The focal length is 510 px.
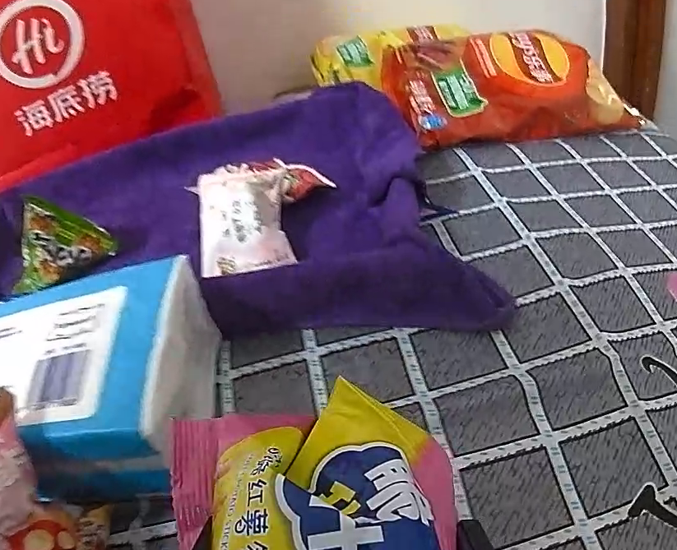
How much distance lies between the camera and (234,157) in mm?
387

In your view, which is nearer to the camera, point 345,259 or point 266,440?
point 266,440

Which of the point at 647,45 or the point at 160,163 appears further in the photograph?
the point at 647,45

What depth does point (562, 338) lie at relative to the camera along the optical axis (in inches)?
8.52

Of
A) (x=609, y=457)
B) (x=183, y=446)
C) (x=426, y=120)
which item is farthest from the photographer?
(x=426, y=120)

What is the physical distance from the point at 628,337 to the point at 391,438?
16.4 centimetres

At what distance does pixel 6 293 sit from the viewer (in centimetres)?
32.7

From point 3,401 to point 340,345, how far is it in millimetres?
150

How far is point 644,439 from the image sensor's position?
6.72 inches

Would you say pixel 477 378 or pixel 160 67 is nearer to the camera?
pixel 477 378

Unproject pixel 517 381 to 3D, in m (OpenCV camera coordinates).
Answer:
(0.076, 0.043, 0.203)

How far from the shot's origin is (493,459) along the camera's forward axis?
0.178 metres

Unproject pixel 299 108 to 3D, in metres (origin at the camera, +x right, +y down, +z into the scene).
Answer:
(-0.030, -0.132, 0.383)

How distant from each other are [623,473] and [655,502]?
0.018 metres

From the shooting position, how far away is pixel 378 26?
0.504 m

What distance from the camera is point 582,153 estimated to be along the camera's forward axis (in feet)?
1.124

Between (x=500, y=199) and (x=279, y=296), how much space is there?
0.517 ft

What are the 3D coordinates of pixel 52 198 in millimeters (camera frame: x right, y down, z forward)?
(-248, -81, 395)

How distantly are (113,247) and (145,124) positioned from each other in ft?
0.476

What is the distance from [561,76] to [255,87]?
31.3 centimetres

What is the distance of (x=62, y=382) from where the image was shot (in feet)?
0.556

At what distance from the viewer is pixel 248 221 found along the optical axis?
26.8 centimetres

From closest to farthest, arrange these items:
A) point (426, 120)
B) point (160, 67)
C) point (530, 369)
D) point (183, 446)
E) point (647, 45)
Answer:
point (183, 446) < point (530, 369) < point (426, 120) < point (160, 67) < point (647, 45)
